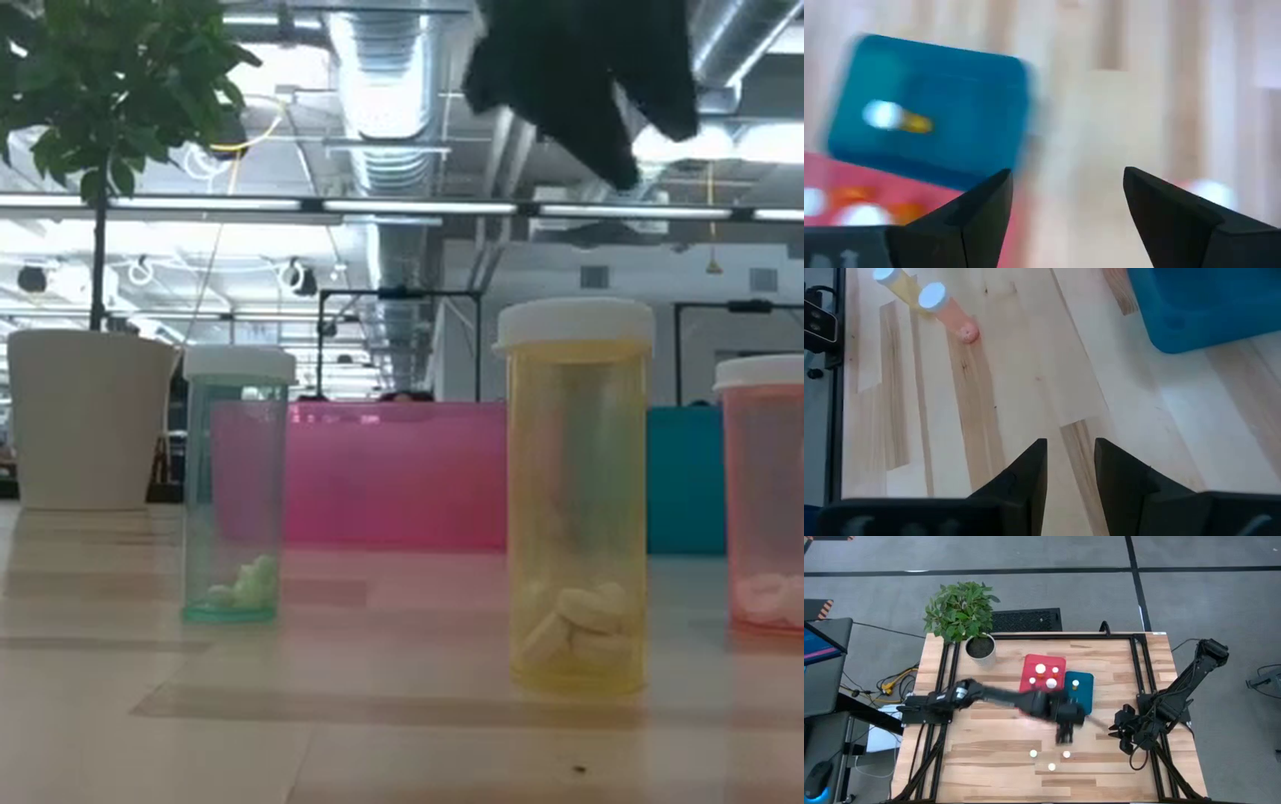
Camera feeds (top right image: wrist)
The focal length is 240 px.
estimated depth of the blue bin located at column 953, row 97 ... 28.9 centimetres
camera-to-surface at column 1053, row 164 distance ... 26.6 centimetres
the surface at column 1102, row 197 z distance from camera ... 25.6 centimetres
the surface at column 1248, row 112 z-depth ... 25.2 centimetres
less depth (the surface at column 1213, row 106 vs the surface at column 1154, row 253) ... the surface at column 1154, row 253
